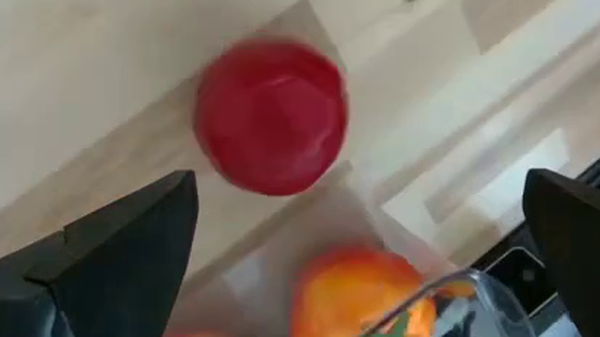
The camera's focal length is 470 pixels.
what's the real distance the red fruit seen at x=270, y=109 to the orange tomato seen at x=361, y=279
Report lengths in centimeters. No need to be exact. 11 centimeters
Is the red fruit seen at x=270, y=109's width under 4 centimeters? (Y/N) N
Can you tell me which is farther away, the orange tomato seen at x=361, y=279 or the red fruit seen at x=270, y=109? The orange tomato
